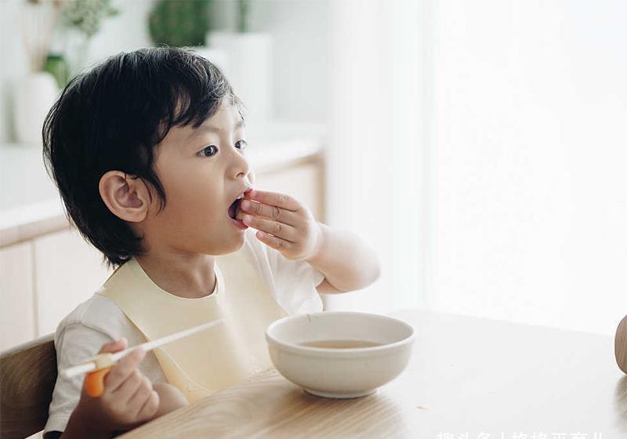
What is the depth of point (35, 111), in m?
2.473
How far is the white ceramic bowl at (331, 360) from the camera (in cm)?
95.8
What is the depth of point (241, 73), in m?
3.031
